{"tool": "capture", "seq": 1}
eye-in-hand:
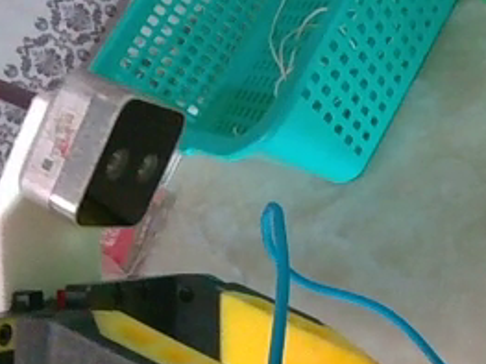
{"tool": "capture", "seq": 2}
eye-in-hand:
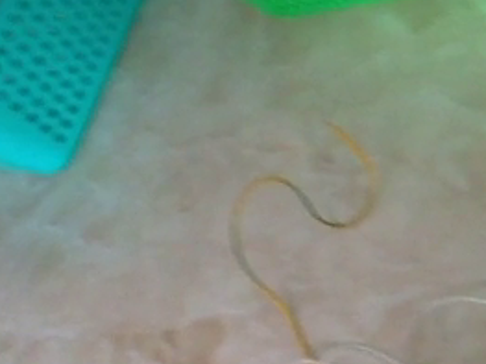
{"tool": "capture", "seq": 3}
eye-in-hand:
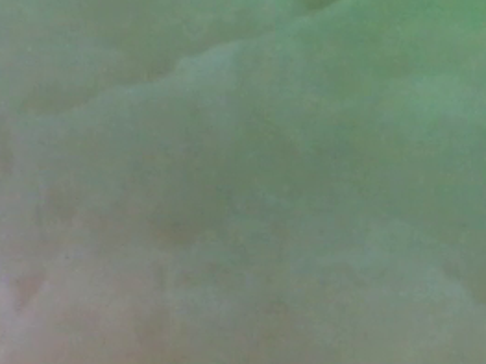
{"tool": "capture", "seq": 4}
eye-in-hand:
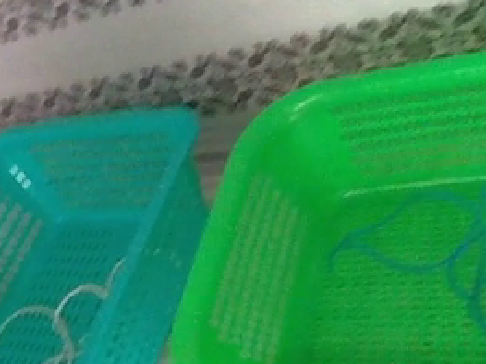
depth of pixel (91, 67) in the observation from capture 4 26.9 inches.
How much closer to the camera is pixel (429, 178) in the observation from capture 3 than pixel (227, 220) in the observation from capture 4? 15.6 inches.
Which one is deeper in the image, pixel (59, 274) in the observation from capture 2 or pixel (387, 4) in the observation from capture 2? Pixel (59, 274) in the observation from capture 2.
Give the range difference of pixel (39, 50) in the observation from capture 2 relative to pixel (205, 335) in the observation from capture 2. 3.4 inches.
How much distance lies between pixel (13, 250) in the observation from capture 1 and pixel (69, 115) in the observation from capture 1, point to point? 1.7 inches.
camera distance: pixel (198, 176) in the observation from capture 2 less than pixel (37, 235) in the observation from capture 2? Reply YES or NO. YES.
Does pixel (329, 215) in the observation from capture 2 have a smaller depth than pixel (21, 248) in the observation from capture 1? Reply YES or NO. NO.
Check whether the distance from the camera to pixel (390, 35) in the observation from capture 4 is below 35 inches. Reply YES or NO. YES.
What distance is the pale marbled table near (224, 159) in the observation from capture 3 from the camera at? 4.4 inches.
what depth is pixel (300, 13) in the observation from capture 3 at 4.4 inches.
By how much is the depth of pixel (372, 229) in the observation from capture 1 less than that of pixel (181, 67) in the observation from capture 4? 8.7 inches.
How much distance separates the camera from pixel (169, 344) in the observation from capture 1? 7.2 inches.
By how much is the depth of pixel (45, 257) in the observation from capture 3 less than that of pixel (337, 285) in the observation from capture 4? 16.9 inches.
